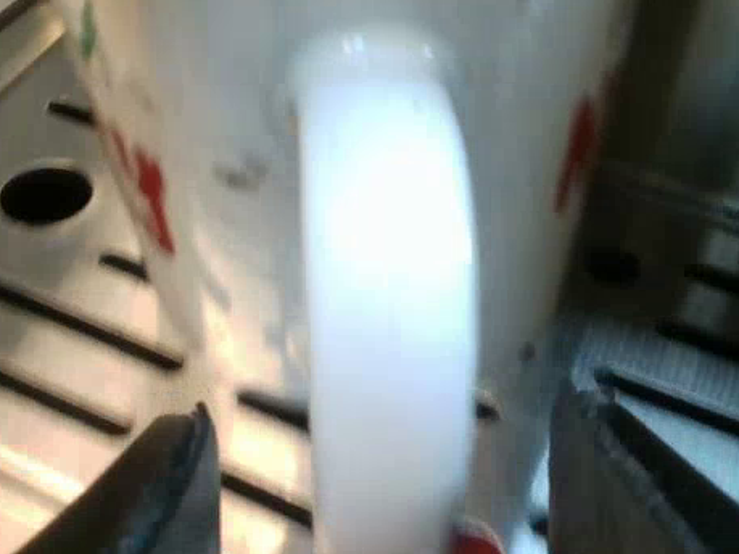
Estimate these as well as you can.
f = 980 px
Operator: Check: pixel column 633, row 458 nearer than 5.2 inches to camera? Answer yes or no.
Robot: yes
Operator: From where this photo was taken, how far away is pixel column 577, row 442 in inches? A rough figure will do.
Robot: roughly 5 inches
Operator: What's the camera-distance offset of pixel column 240, row 488 beyond pixel column 136, row 506 in inches? A rough figure will do.
Robot: roughly 3 inches
Operator: How far is pixel column 224, row 377 from me, looking through this camera in inches? A rough figure will do.
Robot: roughly 7 inches
Operator: Please give distance of pixel column 50, row 351 from pixel column 136, row 506. Give it in inches. A rough figure will do.
Robot: roughly 4 inches
Operator: If I'm looking through this camera, how far away is pixel column 496, row 361 in inches? A rough figure will do.
Robot: roughly 7 inches
Operator: Tell me how far it is between pixel column 224, row 377 and pixel column 577, row 442. Give it in inches. A rough figure will do.
Robot: roughly 3 inches
